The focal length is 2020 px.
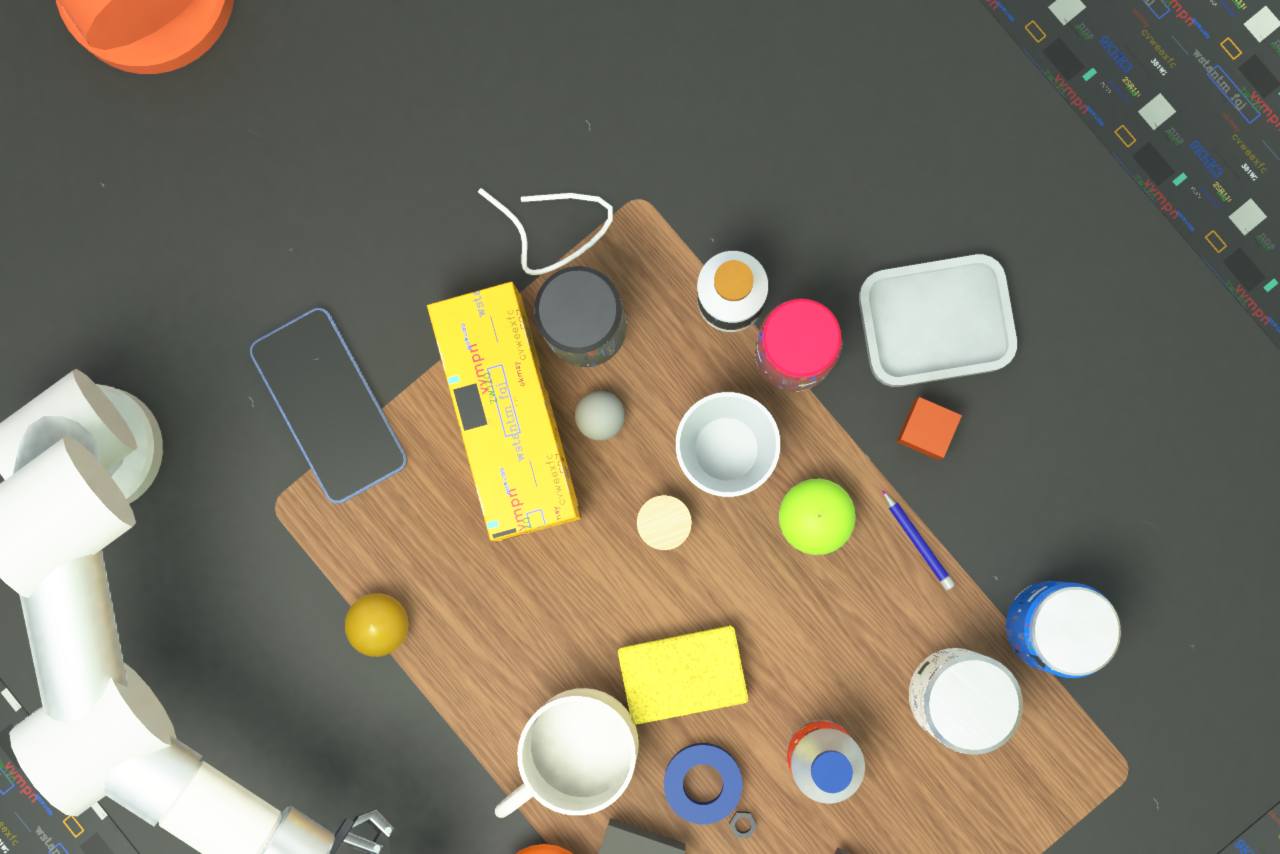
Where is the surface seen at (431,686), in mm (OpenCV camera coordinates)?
(-167, 208, 1618)

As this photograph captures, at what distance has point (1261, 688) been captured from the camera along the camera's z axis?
1602mm

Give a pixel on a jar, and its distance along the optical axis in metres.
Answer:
(798, 344), 1.510 metres

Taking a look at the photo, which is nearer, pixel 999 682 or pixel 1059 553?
pixel 999 682

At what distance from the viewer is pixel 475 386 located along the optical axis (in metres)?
1.549

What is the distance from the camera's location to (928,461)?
1620mm

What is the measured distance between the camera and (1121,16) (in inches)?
90.41

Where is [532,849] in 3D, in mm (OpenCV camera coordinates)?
(-83, 327, 1564)

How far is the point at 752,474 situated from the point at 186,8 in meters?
0.589

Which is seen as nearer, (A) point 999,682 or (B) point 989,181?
(A) point 999,682

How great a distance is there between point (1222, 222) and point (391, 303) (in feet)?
3.543

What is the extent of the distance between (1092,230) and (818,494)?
0.315 meters

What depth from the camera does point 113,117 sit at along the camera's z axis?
1654 millimetres

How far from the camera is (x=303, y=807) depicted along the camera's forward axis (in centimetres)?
161.5

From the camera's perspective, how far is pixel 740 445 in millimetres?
1620

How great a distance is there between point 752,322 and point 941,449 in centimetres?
18.1

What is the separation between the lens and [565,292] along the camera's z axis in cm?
151.2
